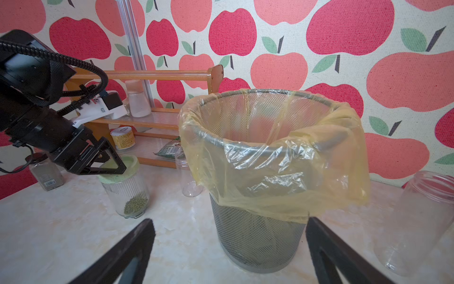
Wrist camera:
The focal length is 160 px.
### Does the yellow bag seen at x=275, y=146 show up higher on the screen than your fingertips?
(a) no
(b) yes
(b)

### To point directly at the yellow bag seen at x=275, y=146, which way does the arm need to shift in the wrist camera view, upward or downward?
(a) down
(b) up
(b)

